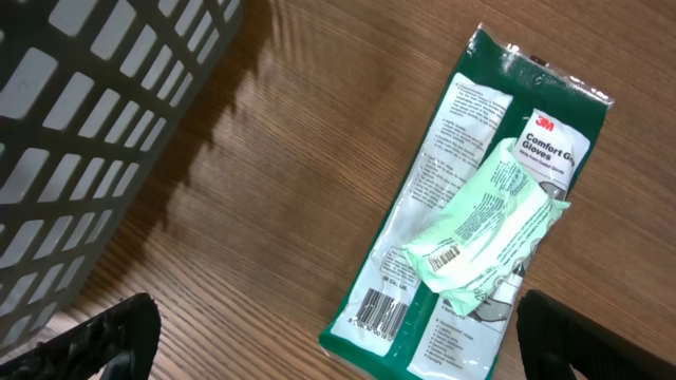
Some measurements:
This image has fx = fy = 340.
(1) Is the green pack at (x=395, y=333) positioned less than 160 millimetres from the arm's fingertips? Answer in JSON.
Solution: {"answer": false}
